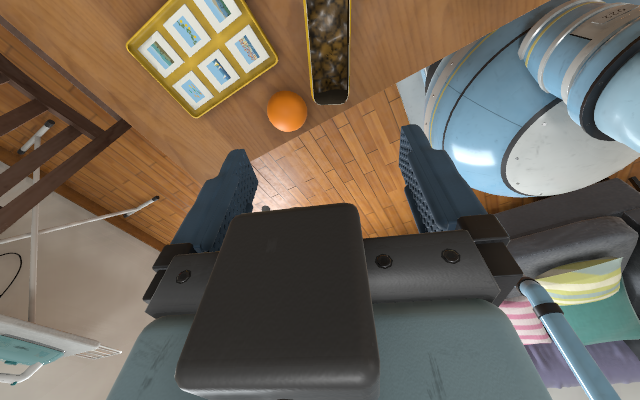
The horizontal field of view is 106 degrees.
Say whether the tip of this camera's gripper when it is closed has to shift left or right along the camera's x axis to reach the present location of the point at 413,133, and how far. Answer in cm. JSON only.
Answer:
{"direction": "right", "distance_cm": 4.8}

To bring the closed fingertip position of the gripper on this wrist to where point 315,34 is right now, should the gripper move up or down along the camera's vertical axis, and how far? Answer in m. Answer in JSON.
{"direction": "up", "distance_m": 0.166}

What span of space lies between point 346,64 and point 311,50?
0.046 m

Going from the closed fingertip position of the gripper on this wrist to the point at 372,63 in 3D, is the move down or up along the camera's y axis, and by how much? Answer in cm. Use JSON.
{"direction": "up", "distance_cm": 19.7}

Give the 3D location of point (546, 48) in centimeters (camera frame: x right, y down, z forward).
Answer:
(41.4, -27.7, 44.5)

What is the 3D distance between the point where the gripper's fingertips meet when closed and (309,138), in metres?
1.229

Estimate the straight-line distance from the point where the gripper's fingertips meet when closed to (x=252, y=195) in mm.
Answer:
52

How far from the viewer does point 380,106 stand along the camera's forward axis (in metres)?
1.215

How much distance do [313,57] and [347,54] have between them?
44 millimetres

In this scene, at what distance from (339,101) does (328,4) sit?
101 mm

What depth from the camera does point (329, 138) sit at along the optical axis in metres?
1.341

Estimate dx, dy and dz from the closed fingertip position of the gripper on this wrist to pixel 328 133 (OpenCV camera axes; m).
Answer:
(0.044, -0.333, 1.165)

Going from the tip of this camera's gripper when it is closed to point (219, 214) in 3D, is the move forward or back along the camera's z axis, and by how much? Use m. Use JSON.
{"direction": "back", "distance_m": 0.044}

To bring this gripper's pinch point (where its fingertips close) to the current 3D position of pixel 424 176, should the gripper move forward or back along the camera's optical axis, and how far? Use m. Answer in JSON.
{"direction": "back", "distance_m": 0.050}

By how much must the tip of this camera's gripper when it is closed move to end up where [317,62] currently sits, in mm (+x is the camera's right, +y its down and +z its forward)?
(-5, -141, 144)

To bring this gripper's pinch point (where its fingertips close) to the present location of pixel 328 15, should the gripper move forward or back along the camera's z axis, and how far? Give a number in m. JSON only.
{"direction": "forward", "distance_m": 0.117}

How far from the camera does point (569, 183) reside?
572 mm

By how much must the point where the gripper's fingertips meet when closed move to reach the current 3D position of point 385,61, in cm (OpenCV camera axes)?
(10.5, -19.9, 24.2)

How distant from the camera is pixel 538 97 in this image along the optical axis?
49.1cm

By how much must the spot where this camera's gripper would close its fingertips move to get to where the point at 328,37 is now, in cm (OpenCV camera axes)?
(0.8, -16.4, 13.2)
